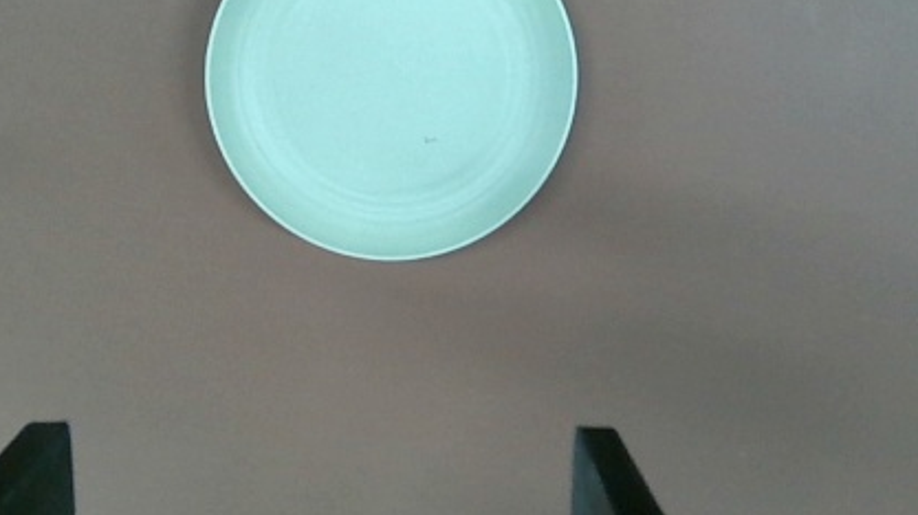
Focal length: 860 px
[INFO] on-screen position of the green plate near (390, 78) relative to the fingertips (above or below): above
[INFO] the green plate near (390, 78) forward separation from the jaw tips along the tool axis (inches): 14.8
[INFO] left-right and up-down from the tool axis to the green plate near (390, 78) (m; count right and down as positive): (0.017, -0.052)
